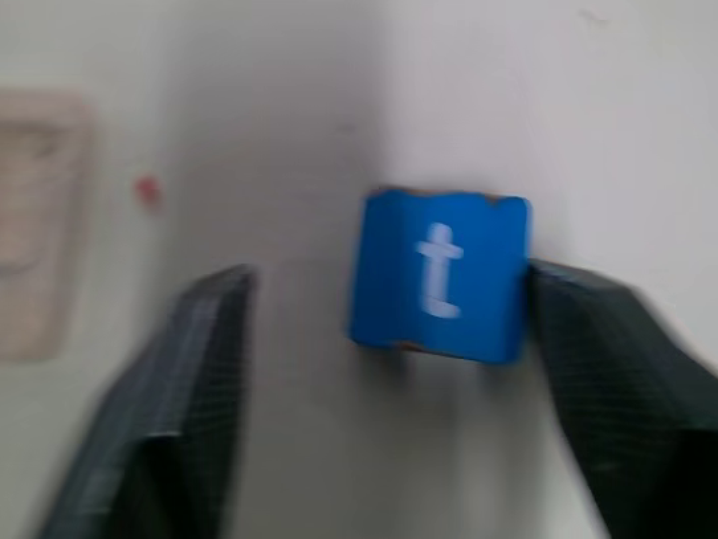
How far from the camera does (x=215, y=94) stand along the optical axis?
0.403ft

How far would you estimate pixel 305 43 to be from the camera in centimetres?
12.4

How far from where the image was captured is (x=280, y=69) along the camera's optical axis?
0.123 meters

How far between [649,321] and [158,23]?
12.6cm

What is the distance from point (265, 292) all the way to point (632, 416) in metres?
0.072

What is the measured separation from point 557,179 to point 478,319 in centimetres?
4.0

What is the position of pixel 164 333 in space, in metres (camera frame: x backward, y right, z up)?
(-0.072, -0.027, -0.009)

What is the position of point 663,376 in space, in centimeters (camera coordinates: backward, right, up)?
(-6.7, 3.8, -1.3)

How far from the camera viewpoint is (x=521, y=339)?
0.101 m

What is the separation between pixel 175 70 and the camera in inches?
4.89

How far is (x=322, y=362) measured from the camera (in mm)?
109

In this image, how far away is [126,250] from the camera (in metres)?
0.116

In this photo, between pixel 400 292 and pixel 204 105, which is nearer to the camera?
pixel 400 292

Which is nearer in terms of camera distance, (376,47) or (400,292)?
(400,292)

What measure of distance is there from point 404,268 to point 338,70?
0.055 m

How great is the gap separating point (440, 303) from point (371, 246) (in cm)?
1.7

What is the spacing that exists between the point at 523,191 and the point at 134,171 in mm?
89

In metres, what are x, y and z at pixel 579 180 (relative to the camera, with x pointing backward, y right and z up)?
(-0.116, 0.048, 0.019)

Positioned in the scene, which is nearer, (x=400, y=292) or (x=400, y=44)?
(x=400, y=292)

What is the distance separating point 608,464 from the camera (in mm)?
75

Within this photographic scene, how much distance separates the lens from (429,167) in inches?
4.63
